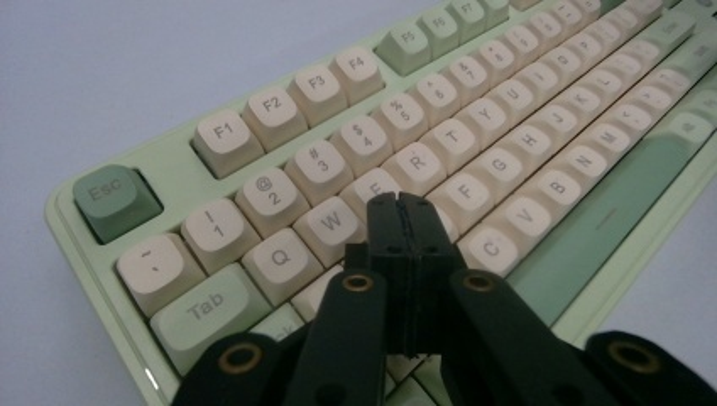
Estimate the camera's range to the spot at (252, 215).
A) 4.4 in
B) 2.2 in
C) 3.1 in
A
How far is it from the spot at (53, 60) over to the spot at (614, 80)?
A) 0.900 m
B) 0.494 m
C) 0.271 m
C
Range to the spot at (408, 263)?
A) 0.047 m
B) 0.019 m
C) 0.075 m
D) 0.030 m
C
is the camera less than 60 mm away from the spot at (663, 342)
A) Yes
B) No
B
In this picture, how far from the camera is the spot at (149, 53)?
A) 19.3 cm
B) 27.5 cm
A
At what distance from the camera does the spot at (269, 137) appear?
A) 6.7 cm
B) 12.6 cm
B
